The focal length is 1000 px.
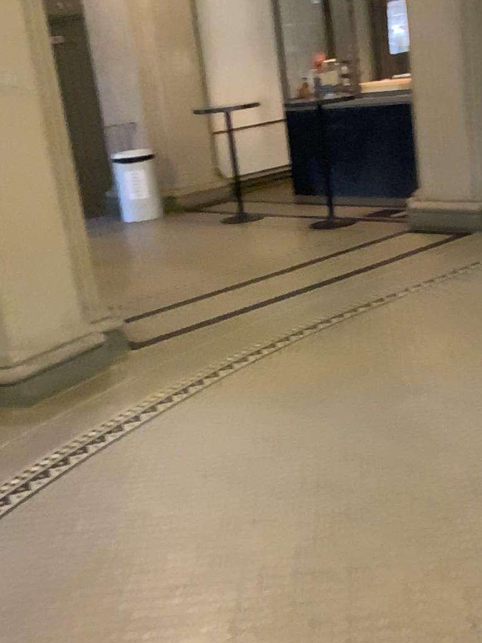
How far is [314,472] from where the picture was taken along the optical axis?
3.77m

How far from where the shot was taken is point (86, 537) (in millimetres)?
3512

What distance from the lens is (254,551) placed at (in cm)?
323

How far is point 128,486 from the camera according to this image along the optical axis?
3898mm

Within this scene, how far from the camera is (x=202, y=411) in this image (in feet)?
15.0

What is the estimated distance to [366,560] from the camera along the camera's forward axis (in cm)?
307

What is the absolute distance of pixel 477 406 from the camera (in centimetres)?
415
